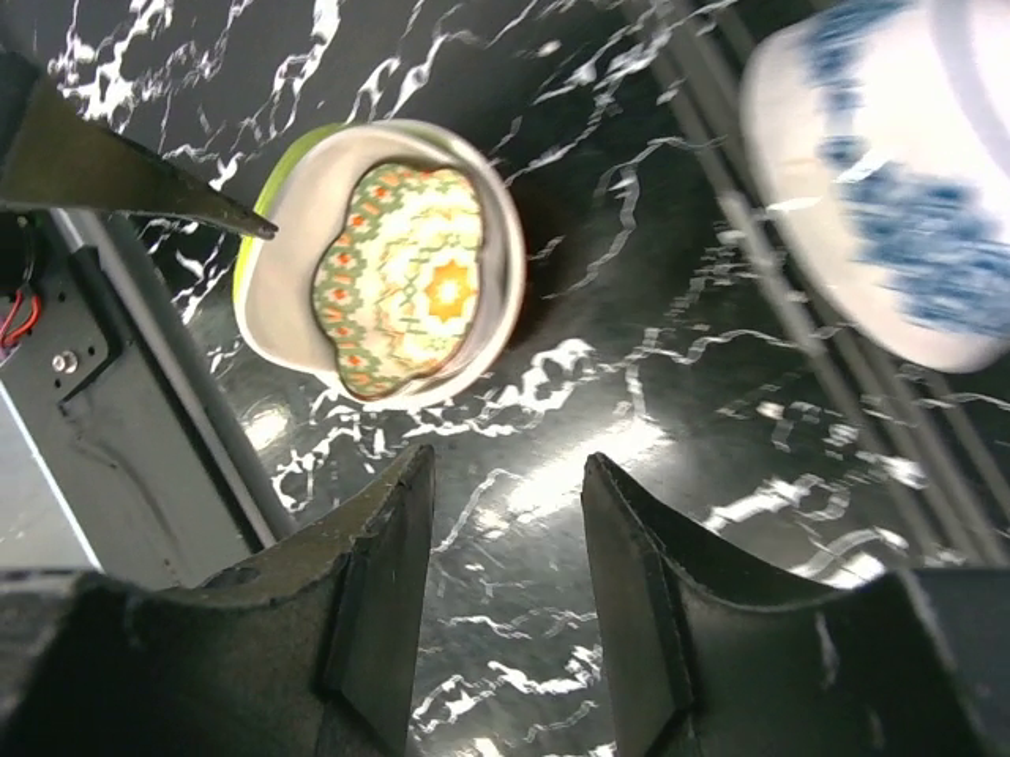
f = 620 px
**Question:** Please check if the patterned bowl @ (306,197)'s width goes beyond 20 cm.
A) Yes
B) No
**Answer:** B)

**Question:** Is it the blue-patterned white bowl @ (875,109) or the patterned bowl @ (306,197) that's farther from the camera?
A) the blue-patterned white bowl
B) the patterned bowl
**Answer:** B)

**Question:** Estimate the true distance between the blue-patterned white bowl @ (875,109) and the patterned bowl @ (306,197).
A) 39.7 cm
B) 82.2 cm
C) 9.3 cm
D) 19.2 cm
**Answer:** D)

